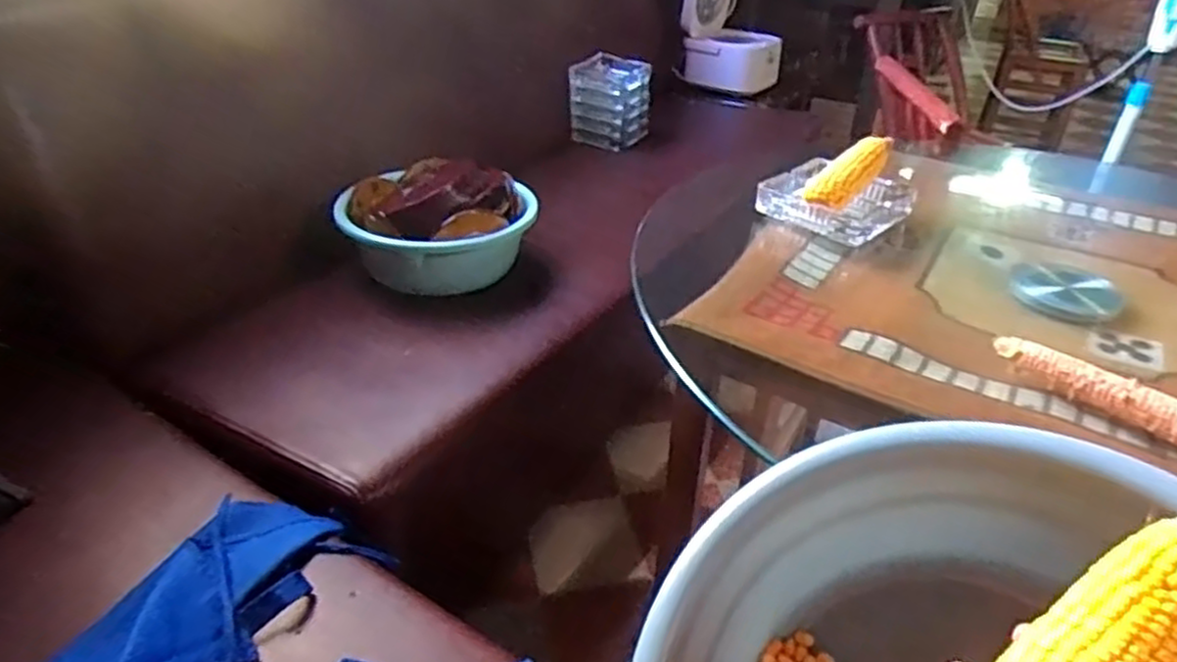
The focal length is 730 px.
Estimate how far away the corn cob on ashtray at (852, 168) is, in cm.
91.0
